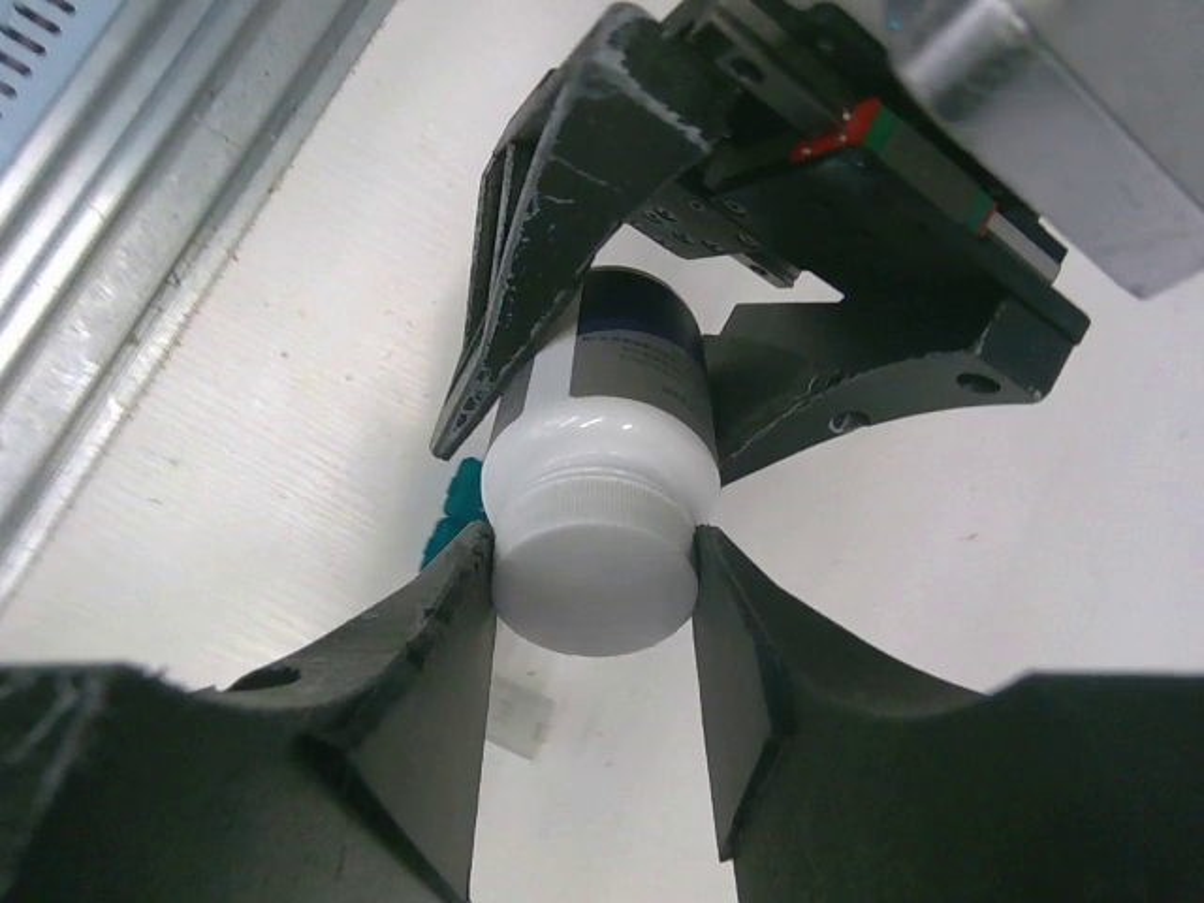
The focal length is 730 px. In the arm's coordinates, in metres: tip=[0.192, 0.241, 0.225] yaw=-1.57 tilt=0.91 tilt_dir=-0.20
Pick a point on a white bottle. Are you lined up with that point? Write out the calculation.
White bottle: pixel (599, 484)
Going straight down, the gripper lands at: (597, 543)
Error right in the picture ≈ -0.004 m
Error up in the picture ≈ 0.012 m
Picture right, in the arm's axes = (cos(yaw), sin(yaw)) = (cos(-1.57), sin(-1.57)) = (0.001, -1.000)
Picture up, in the arm's axes = (-sin(yaw), cos(yaw)) = (1.000, 0.001)
Move = error right × picture right + error up × picture up = -0.004 × (0.001, -1.000) + 0.012 × (1.000, 0.001) = (0.012, 0.004) m
Target = tip + move = (0.192, 0.241) + (0.012, 0.004) = (0.204, 0.245) m
Length of the move = √(0.012² + 0.004²) = 0.013 m
Lined up (within 0.02 m)? 0.013 < 0.02, so yes
